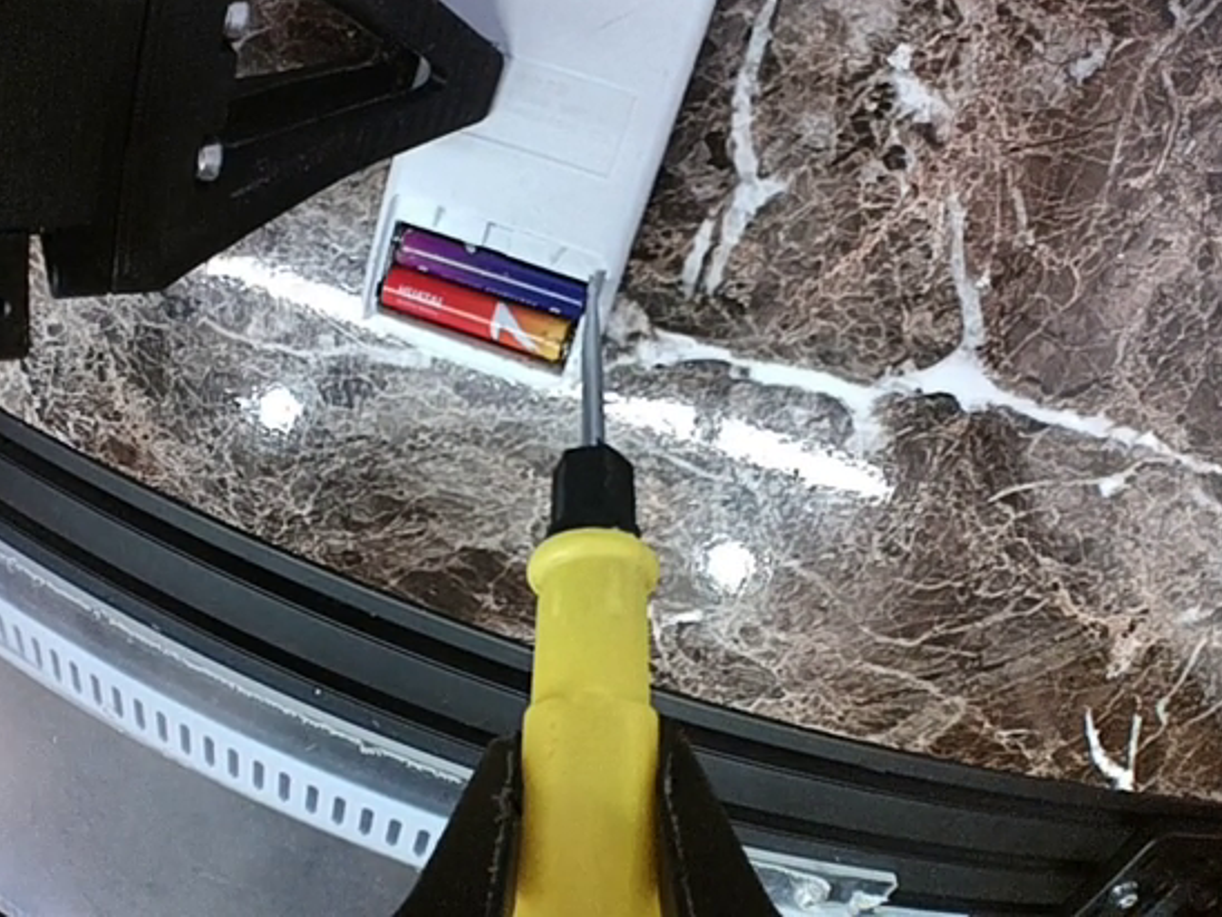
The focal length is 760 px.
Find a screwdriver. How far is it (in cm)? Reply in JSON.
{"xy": [589, 728], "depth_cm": 8.2}
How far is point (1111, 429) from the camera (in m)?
0.17
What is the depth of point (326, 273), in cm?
18.0
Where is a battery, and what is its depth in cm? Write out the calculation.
Position in the image: (424, 297)
Edges: (385, 284), (567, 344)
Size in pixels = √((567 - 385)² + (344 - 284)²) = 192 px
Actual size ≈ 4.3 cm
Depth = focal length · actual size / size in pixels = 760 · 4.3 / 192 = 17.0 cm
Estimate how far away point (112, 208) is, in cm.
8.6
